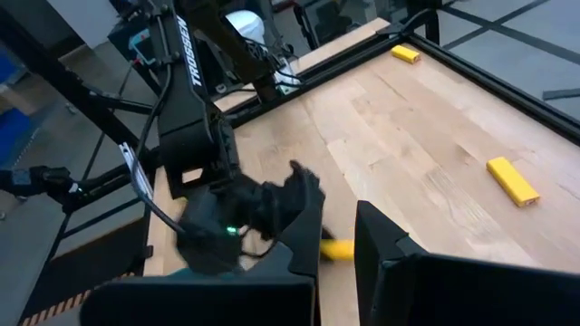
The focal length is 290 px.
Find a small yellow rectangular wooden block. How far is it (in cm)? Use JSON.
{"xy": [524, 196], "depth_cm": 37.1}
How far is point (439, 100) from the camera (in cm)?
55.4
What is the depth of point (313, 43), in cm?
232.4
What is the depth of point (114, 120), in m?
0.666
